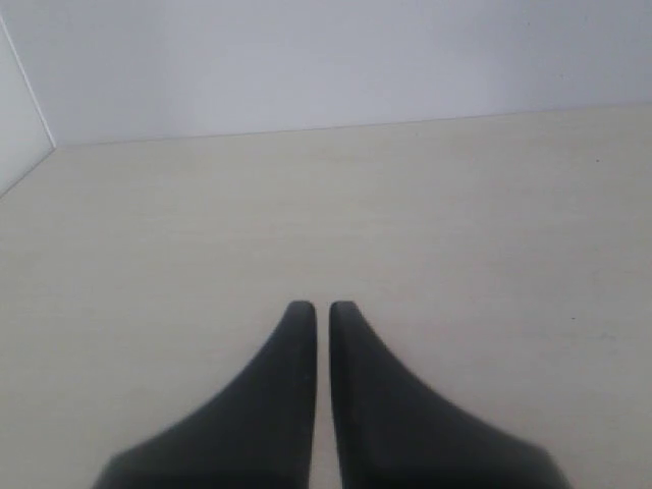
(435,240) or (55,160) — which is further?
(55,160)

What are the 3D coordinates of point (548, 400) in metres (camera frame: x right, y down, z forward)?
(0.133, 0.106, 0.300)

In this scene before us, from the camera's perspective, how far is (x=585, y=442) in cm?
27.7

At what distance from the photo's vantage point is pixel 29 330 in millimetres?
390

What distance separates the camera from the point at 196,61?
0.61 m

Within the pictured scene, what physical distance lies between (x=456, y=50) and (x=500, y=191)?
0.19 m

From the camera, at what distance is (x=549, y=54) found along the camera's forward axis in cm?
58.4

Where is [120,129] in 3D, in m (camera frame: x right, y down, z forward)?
(-0.271, -0.123, 0.674)

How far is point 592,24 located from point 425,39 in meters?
0.18

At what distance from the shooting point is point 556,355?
32.8 centimetres

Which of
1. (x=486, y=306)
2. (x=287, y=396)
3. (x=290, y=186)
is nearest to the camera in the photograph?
(x=287, y=396)

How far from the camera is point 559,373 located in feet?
1.03

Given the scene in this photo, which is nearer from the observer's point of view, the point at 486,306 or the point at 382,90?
the point at 486,306

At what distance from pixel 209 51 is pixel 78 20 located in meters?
0.15

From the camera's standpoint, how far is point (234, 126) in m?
0.66

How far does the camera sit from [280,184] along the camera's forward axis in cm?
55.0

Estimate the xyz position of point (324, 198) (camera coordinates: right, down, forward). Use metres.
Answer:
(0.000, -0.025, 0.517)

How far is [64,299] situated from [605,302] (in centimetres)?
42.0

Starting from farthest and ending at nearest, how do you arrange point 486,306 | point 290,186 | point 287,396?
point 290,186
point 486,306
point 287,396

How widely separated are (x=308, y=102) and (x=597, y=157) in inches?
13.21

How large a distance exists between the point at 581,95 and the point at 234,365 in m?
0.52

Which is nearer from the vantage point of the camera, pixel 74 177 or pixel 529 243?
pixel 529 243

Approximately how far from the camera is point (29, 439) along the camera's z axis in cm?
30.8
